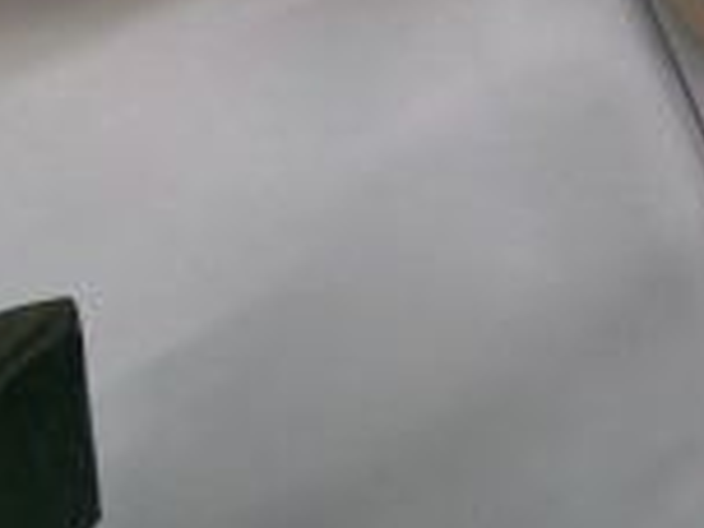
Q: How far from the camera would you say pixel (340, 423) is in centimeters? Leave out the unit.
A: 14.0
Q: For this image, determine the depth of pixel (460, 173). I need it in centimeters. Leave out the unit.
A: 14.4
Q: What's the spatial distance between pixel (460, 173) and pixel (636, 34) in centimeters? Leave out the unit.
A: 3.5
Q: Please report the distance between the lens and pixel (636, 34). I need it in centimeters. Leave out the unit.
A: 14.9
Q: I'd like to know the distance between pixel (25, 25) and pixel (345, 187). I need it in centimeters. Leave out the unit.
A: 4.7
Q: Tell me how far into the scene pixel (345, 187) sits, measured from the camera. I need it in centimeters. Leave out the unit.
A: 14.1
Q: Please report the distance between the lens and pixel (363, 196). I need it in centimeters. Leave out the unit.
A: 14.2
